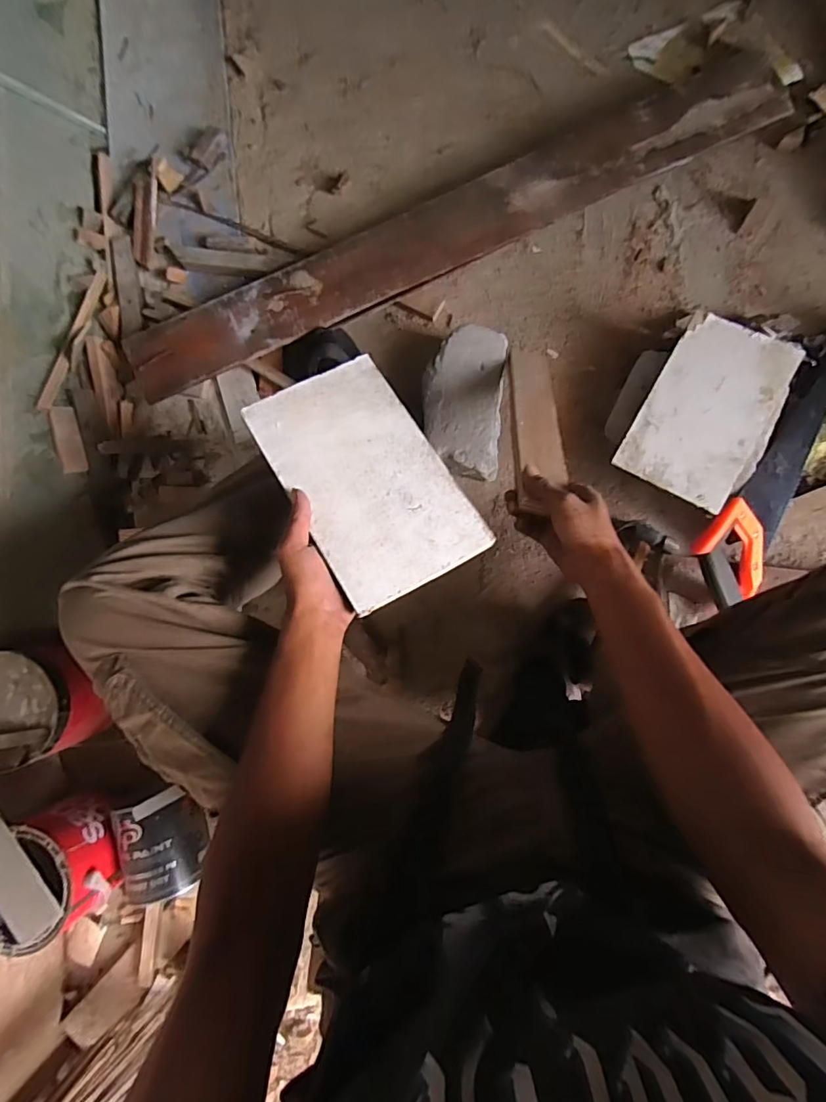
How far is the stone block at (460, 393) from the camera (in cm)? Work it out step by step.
Endpoints: (471, 324), (457, 476)
Actual size ≈ 22.8 cm
Size in pixels = √((471 - 457)² + (476 - 324)²) = 153 px
Focal length ≈ 510 px
Distance = focal length · actual size / size in pixels = 510 · 22.8 / 153 = 76.0 cm
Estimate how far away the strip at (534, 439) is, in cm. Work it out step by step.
Endpoints: (525, 349), (539, 511)
Actual size ≈ 19.9 cm
Size in pixels = √((539 - 525)² + (511 - 349)²) = 163 px
Distance = focal length · actual size / size in pixels = 510 · 19.9 / 163 = 62.3 cm
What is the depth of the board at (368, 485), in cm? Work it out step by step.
Endpoints: (308, 379), (427, 584)
Actual size ≈ 23.3 cm
Size in pixels = √((427 - 308)² + (584 - 379)²) = 237 px
Distance = focal length · actual size / size in pixels = 510 · 23.3 / 237 = 50.1 cm
